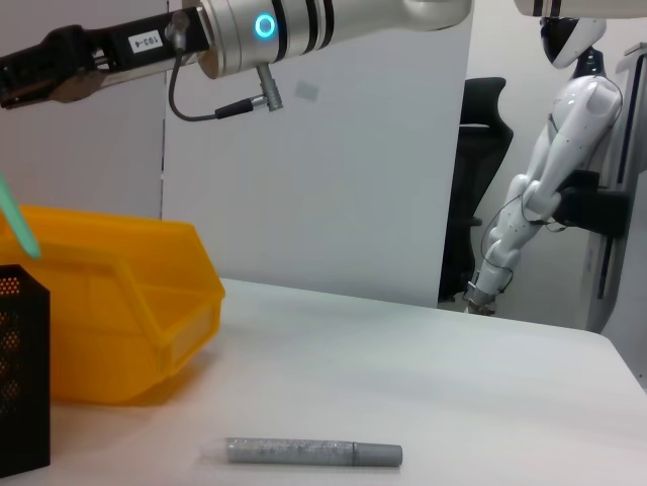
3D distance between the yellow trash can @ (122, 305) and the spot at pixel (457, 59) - 55.1 centimeters.
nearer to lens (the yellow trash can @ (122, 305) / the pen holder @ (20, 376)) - The pen holder.
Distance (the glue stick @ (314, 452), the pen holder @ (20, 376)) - 18.1 centimeters.
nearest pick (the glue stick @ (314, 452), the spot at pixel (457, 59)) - The glue stick @ (314, 452).
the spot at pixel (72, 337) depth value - 44.6 centimeters.
